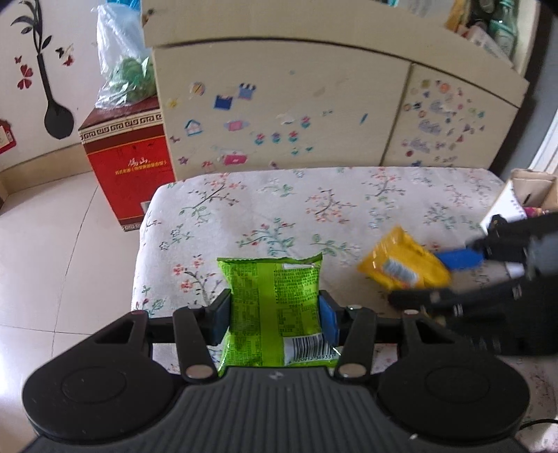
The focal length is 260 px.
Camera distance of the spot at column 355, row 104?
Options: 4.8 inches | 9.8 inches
9.8 inches
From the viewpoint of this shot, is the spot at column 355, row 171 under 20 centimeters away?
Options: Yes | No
No
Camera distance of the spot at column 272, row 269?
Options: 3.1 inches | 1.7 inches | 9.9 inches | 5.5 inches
5.5 inches
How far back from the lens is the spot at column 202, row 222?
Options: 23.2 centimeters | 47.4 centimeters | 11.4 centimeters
23.2 centimeters
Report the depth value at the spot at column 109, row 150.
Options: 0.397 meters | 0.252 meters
0.397 meters
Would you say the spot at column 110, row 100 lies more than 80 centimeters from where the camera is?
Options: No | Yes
No
